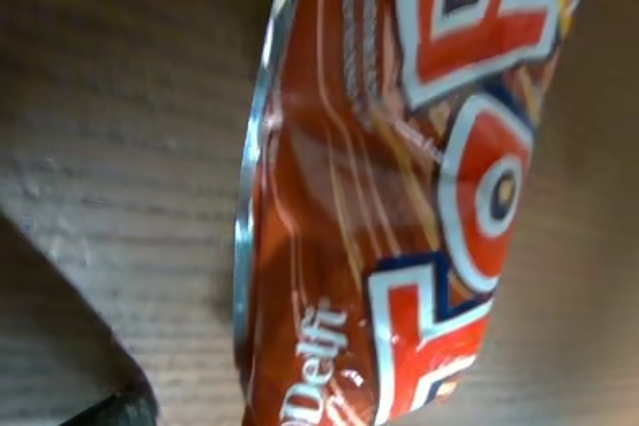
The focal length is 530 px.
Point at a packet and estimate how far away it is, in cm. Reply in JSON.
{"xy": [417, 26], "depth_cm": 6.9}
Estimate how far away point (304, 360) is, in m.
0.083
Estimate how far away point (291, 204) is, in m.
0.077
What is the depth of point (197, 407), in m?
0.106
